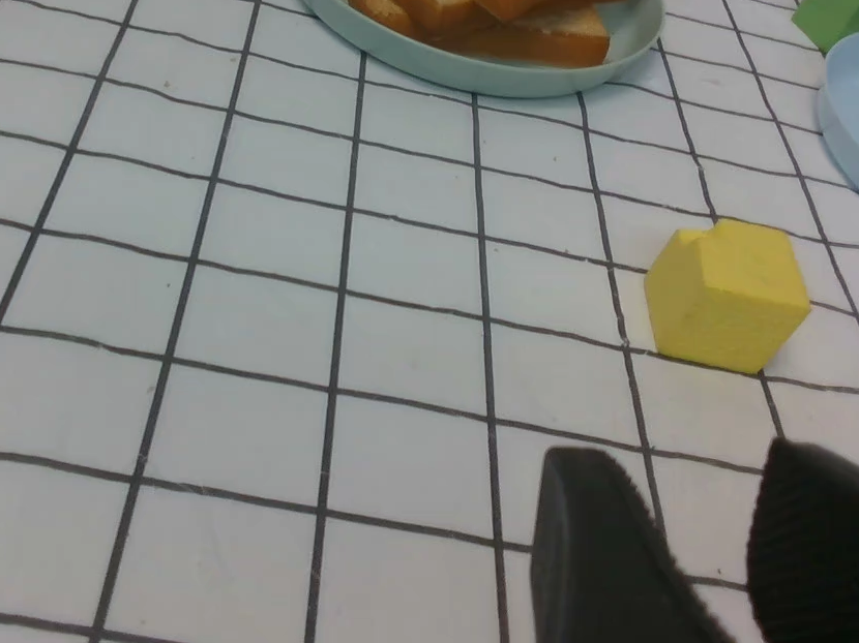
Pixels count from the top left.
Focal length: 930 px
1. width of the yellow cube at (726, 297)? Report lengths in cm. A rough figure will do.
5 centimeters wide.
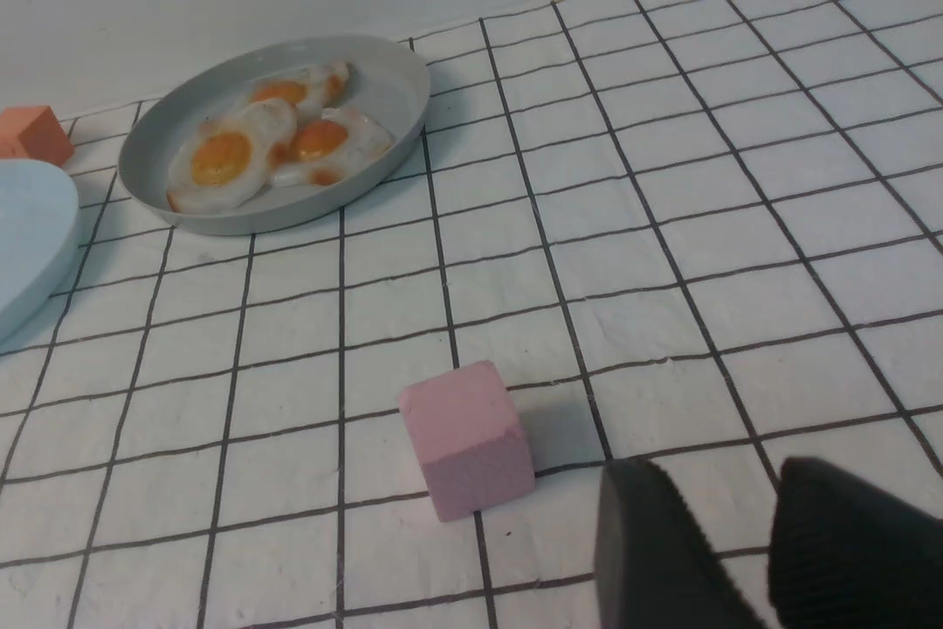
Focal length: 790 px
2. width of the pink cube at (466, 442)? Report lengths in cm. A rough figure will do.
3 centimeters wide.
